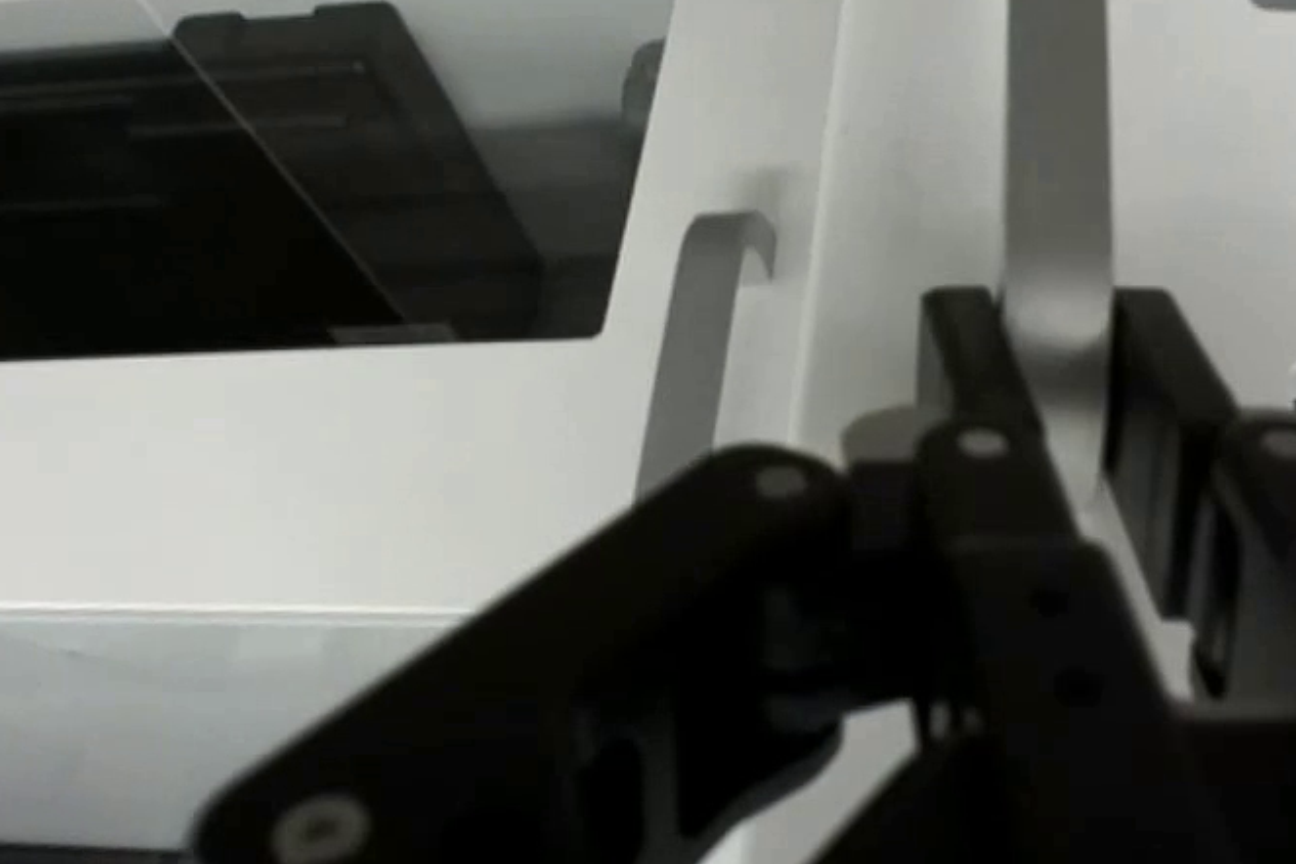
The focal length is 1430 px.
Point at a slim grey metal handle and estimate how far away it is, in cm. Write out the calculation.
Position in the image: (1062, 251)
Edge pixels: (1005, 162), (1109, 162)
Apparent size = 1109 − 1005 = 104 px
True size ≈ 1.2 cm
Distance = focal length × true size / apparent size = 1430 × 1.2 / 104 = 16.5 cm
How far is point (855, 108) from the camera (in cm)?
21.7
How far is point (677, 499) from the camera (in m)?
0.118
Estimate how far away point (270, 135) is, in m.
0.552
